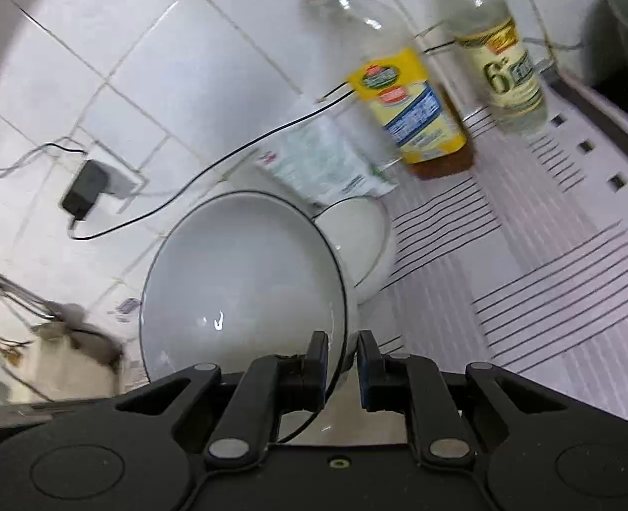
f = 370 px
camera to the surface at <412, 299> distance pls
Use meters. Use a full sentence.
The range from the camera to the surface at <412, 299> is 0.348 m.
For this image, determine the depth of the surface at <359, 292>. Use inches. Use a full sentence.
Measured from the camera, the surface at <359, 292> is 13.1 in away.
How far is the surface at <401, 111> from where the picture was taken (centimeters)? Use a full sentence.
In camera coordinates, the surface at <401, 111> has a depth of 34.6 cm.
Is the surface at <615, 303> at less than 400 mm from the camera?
yes
